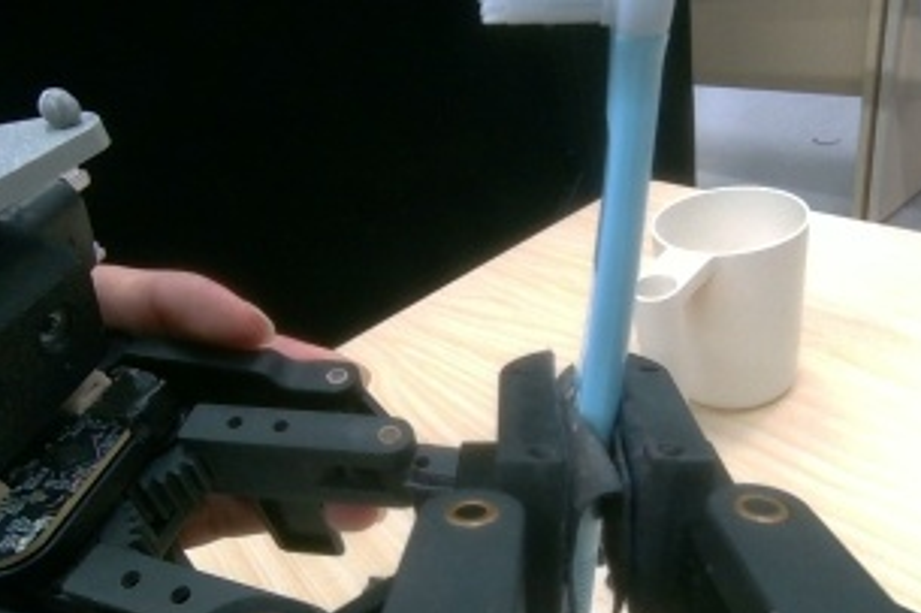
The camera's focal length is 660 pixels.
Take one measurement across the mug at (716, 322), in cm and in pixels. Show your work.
True size ≈ 11.6 cm
Edge pixels: (709, 405), (730, 188)
Apparent size = √((730 − 709)² + (405 − 188)²) = 218 px
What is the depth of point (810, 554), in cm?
6.5
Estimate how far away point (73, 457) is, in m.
0.129
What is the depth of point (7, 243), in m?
0.128
